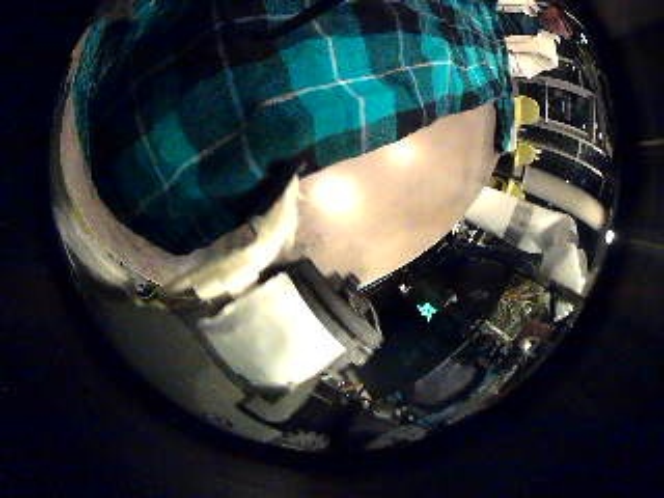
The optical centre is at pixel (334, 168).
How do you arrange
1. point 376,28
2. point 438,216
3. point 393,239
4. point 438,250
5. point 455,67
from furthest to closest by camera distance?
point 438,250 > point 438,216 > point 393,239 > point 455,67 > point 376,28

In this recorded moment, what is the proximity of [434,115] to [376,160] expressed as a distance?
47 millimetres

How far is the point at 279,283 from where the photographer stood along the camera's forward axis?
88mm

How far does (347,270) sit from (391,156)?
0.092m

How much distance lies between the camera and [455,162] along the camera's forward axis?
0.434 feet

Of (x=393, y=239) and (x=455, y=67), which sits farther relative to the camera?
(x=393, y=239)

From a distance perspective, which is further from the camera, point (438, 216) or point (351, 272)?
point (438, 216)

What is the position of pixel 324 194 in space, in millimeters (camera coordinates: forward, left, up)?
(84, 5, -14)

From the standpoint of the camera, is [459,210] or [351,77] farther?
[459,210]

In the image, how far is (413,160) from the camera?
0.106m

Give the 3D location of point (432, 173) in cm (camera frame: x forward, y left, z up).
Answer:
(11.9, -8.3, -0.4)

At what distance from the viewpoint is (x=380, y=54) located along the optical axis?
0.205 ft

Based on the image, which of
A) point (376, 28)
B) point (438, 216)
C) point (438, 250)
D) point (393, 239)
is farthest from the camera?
point (438, 250)

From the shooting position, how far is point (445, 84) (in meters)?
0.081

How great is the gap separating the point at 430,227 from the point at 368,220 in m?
0.093

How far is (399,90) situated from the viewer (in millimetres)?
66

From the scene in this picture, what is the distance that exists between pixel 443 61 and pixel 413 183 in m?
0.090

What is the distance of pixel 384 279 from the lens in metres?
0.253

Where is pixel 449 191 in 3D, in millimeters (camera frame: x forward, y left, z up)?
(141, -121, -25)

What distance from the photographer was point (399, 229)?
0.394 feet

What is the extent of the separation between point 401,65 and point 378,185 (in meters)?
0.071

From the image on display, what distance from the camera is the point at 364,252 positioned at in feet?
0.360

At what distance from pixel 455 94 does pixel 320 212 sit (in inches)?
4.88
